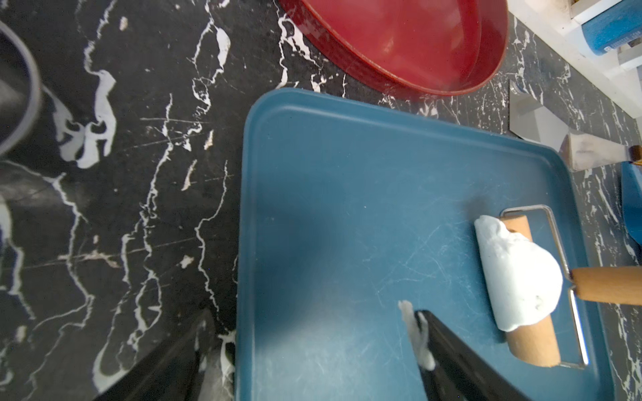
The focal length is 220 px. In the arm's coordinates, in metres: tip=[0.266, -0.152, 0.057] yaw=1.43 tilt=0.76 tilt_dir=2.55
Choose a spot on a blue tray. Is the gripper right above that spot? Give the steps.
Blue tray: at (368, 187)
Spot straight below the gripper: (286, 299)
Gap right in the picture ≈ 0.063 m
Gap up in the picture ≈ 0.070 m
Picture right, in the arm's axes = (cos(yaw), sin(yaw)) = (cos(1.43), sin(1.43)) = (0.140, 0.990)
Picture up, in the arm's axes = (-sin(yaw), cos(yaw)) = (-0.990, 0.140)
Move = gap right * picture right + gap up * picture up = 0.063 * (0.140, 0.990) + 0.070 * (-0.990, 0.140) = (-0.060, 0.072) m
Target = tip + move = (0.266, -0.152) + (-0.060, 0.072) = (0.206, -0.080) m
Distance to move = sqrt((-0.060)^2 + 0.072^2) = 0.094 m
Lined up (within 0.02 m)? 0.094 >= 0.02, so no
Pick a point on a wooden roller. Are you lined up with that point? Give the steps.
Wooden roller: at (531, 340)
Spot straight below the gripper: (286, 299)
Gap right in the picture ≈ 0.195 m
Gap up in the picture ≈ -0.041 m
Picture right, in the arm's axes = (cos(yaw), sin(yaw)) = (cos(1.43), sin(1.43)) = (0.140, 0.990)
Picture up, in the arm's axes = (-sin(yaw), cos(yaw)) = (-0.990, 0.140)
Move = gap right * picture right + gap up * picture up = 0.195 * (0.140, 0.990) + (-0.041) * (-0.990, 0.140) = (0.068, 0.187) m
Target = tip + move = (0.266, -0.152) + (0.068, 0.187) = (0.334, 0.035) m
Distance to move = sqrt(0.068^2 + 0.187^2) = 0.199 m
Lined up (within 0.02 m)? 0.199 >= 0.02, so no
